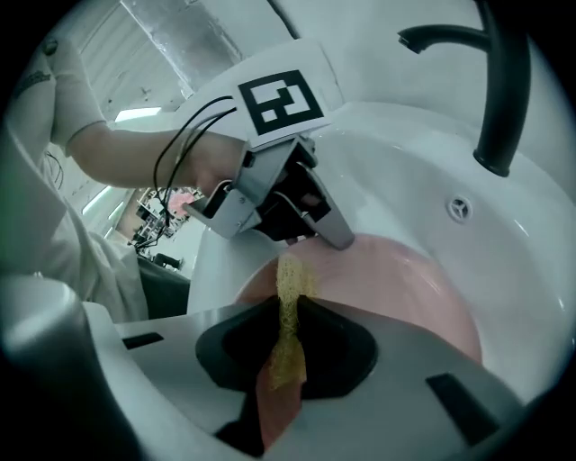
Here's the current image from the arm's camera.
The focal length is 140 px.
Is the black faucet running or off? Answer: Off
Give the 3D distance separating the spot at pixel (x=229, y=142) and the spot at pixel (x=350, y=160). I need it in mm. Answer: 224 mm
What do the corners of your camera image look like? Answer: Dark, with heavy vignetting
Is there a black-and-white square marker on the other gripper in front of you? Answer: Yes, a black-and-white square marker is mounted on it.
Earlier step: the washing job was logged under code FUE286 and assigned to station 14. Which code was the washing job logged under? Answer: The washing job was logged under code FUE286.
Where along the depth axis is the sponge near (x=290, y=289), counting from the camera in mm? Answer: 106 mm
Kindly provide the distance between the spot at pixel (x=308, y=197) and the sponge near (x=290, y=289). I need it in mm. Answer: 82 mm
